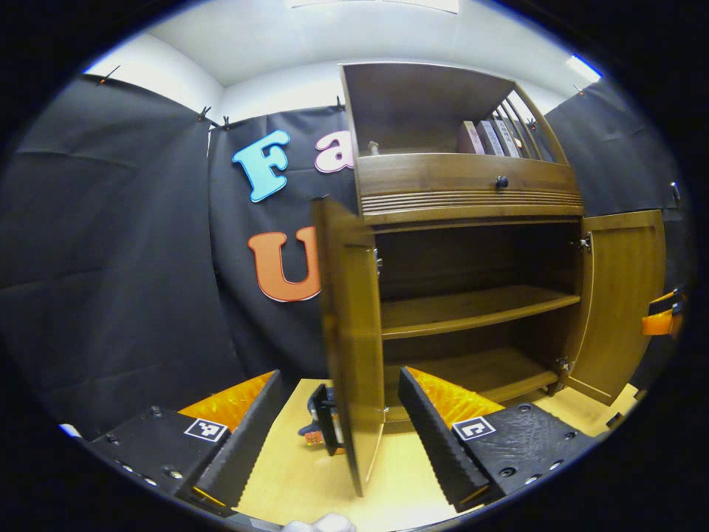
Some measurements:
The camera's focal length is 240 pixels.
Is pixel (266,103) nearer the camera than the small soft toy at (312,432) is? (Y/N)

N

